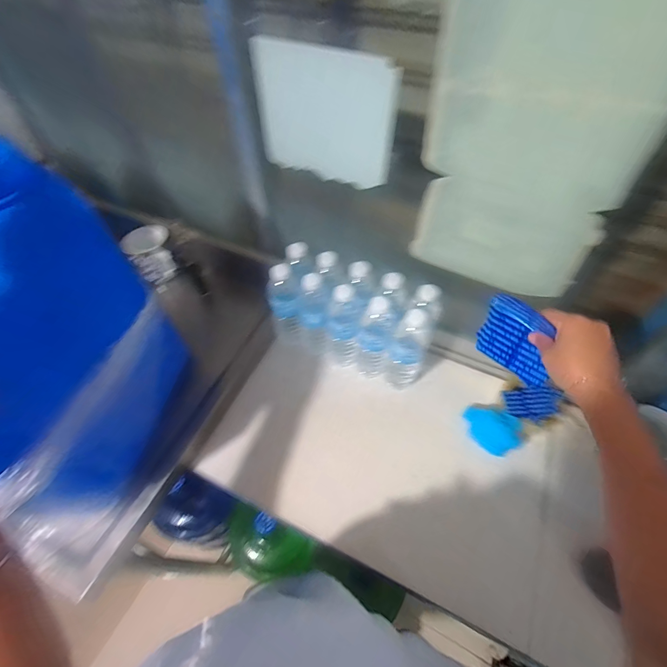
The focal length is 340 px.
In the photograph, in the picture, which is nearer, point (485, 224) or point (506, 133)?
point (506, 133)

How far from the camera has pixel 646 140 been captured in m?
0.35

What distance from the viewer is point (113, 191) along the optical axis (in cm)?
101.8

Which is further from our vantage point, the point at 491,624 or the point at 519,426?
the point at 519,426

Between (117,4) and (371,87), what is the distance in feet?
2.35

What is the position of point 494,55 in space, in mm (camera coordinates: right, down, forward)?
(170, -292, 360)

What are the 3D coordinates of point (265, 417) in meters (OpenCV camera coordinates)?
(-0.135, 0.165, 0.678)

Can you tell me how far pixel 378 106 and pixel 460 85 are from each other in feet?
0.35

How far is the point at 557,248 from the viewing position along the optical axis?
0.47 meters

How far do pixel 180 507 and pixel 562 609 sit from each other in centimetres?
88.6

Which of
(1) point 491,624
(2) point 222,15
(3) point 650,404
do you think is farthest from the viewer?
(3) point 650,404

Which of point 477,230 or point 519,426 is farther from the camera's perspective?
point 519,426

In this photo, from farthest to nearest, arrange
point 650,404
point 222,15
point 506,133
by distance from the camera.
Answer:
1. point 650,404
2. point 222,15
3. point 506,133

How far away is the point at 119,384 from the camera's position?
1.561 feet

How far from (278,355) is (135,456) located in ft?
1.03

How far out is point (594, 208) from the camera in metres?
0.42

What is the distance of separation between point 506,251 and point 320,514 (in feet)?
1.70

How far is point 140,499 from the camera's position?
1.808ft

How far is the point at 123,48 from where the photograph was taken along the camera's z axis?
0.81m

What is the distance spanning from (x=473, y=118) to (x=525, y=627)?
693 mm

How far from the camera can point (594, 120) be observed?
0.37m

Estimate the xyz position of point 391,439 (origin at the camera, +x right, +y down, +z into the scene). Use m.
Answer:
(0.111, 0.203, 0.652)

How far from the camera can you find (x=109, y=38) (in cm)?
77.5
